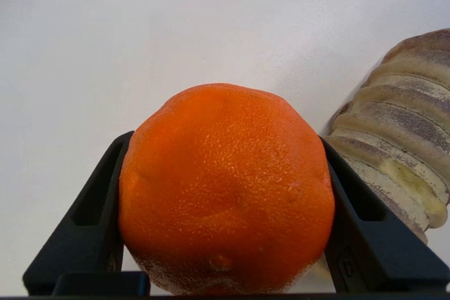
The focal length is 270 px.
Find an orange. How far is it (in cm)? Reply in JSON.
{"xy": [226, 201], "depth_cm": 6.7}
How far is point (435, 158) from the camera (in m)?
0.122
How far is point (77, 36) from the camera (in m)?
0.177
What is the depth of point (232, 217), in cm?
6.7
